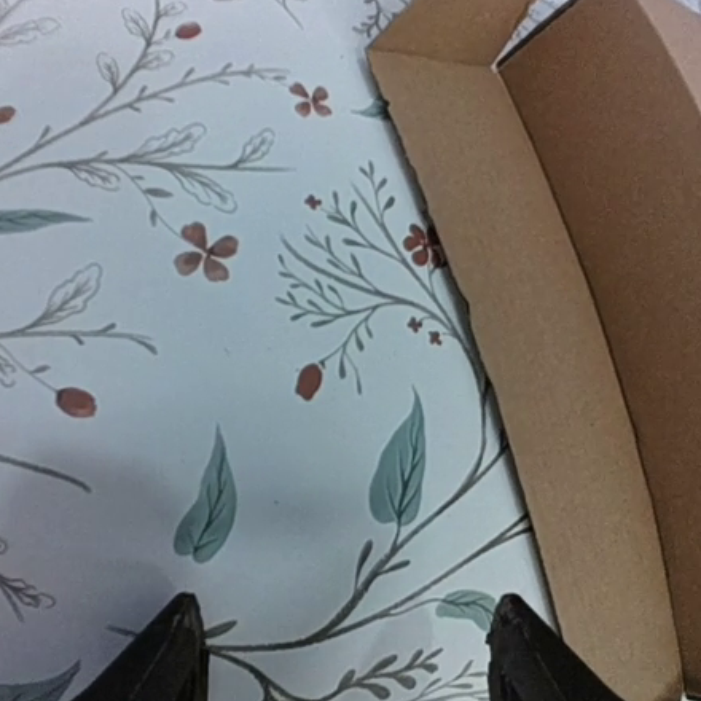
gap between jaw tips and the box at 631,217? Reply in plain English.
I estimate 5.3 inches.

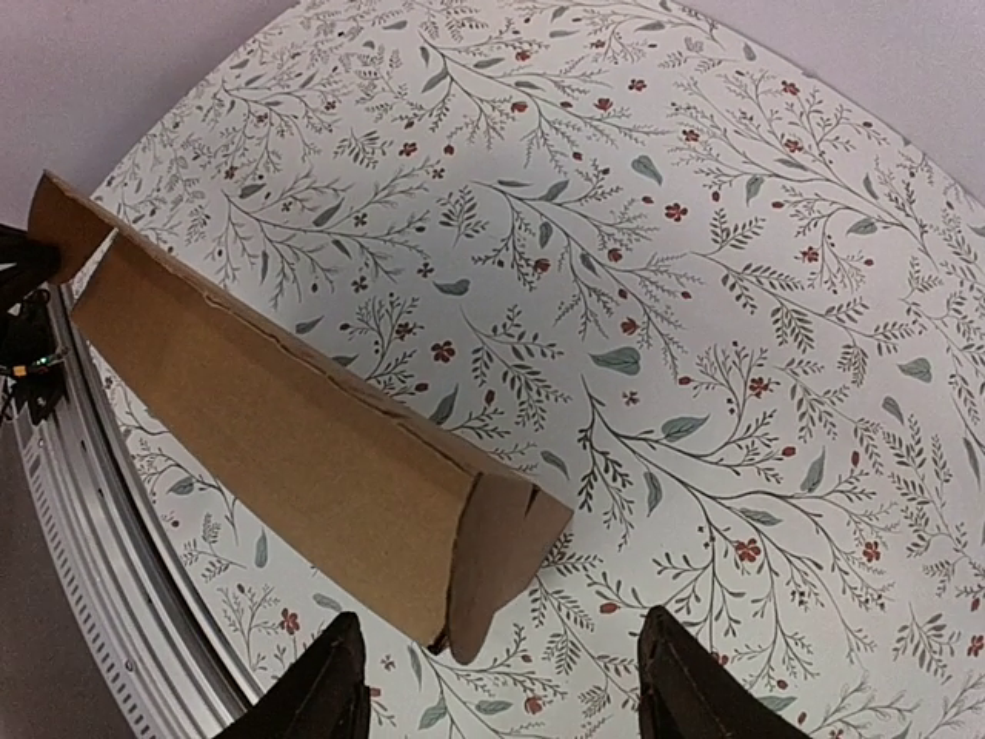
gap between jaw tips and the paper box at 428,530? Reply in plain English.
I estimate 2.0 inches.

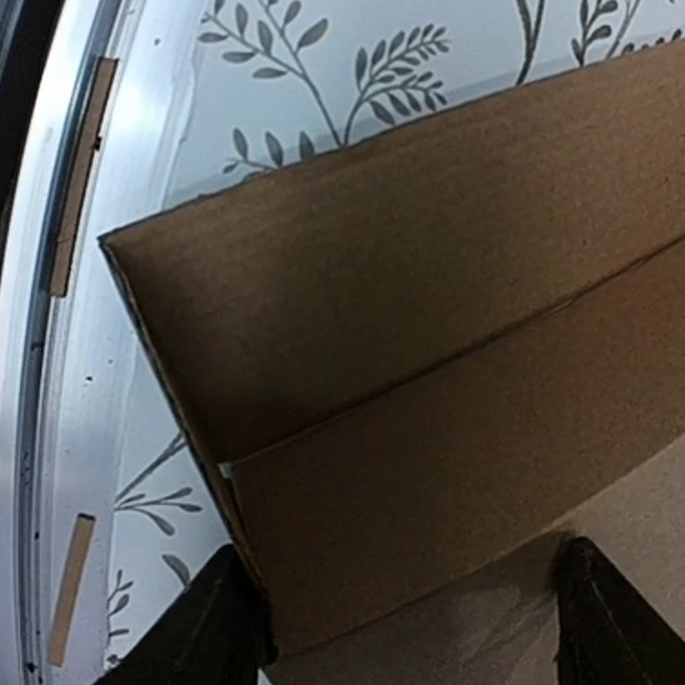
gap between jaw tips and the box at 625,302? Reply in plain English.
I estimate 3.0 inches.

